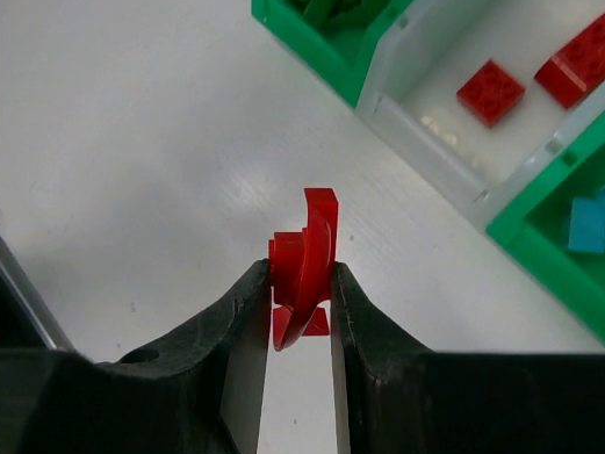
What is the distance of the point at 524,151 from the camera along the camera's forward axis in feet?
1.007

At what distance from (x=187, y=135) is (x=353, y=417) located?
0.385 meters

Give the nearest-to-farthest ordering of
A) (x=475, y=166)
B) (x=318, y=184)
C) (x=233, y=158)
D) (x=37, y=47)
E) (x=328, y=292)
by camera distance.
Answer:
(x=328, y=292) < (x=475, y=166) < (x=318, y=184) < (x=233, y=158) < (x=37, y=47)

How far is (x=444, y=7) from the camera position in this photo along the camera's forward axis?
0.887ft

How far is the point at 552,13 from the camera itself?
30.2cm

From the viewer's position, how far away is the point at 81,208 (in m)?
0.460

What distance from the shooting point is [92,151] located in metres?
0.457

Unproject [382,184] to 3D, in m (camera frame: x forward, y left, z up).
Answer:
(0.346, -0.061, 0.033)

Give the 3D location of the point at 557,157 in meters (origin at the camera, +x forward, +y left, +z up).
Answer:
(0.232, -0.133, 0.036)

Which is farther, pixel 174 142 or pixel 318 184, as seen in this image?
pixel 174 142

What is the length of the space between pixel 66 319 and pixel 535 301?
0.426 metres

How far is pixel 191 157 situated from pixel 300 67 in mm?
126

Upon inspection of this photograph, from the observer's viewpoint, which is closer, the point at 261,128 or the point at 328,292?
the point at 328,292

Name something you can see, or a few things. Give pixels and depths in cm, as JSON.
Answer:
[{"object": "white container", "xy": [424, 137], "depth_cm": 29.1}, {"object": "curved red lego", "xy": [310, 247], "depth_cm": 13.4}]

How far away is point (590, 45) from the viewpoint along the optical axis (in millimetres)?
278

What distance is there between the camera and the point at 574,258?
0.293 meters

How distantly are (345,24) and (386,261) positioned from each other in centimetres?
18.3

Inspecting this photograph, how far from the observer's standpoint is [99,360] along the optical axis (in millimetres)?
445
